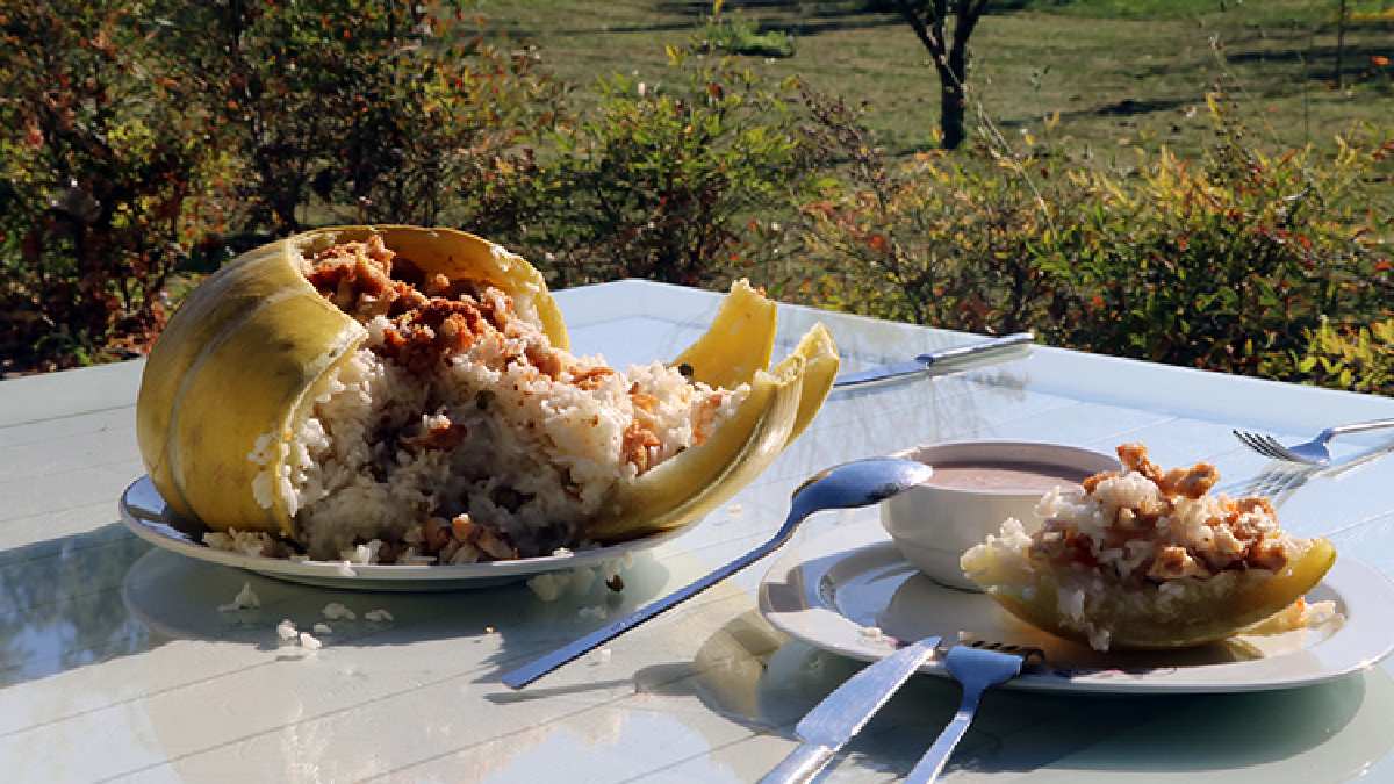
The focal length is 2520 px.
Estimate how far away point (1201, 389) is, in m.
1.468
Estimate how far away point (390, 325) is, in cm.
114.2
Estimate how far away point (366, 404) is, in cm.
112.6
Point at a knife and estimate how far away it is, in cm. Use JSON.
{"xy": [933, 360], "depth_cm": 157.4}
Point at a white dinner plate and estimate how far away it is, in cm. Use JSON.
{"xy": [353, 576], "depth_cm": 106.9}
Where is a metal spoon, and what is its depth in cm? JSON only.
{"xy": [804, 504], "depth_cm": 110.4}
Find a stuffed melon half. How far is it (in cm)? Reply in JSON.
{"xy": [448, 404], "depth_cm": 114.9}
